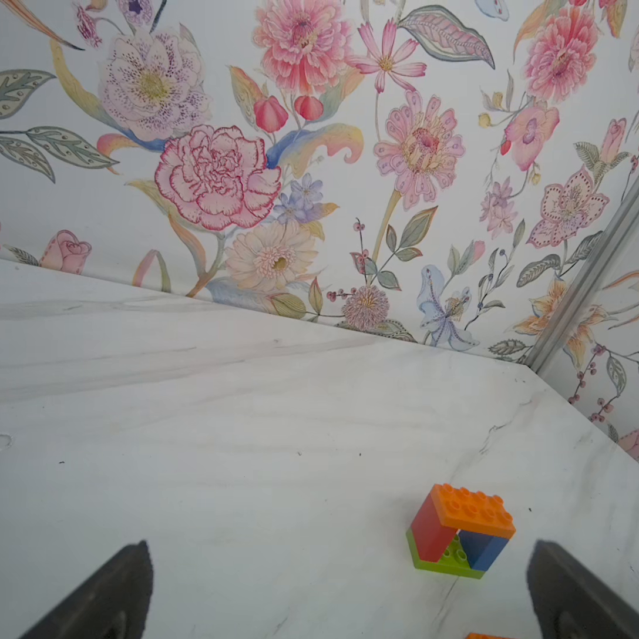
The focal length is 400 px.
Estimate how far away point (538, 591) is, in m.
0.092
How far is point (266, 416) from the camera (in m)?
0.406
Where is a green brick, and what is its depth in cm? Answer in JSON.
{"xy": [454, 561], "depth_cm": 32.6}
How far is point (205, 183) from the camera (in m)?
0.528
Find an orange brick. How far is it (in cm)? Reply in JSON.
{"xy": [474, 512], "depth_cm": 30.7}
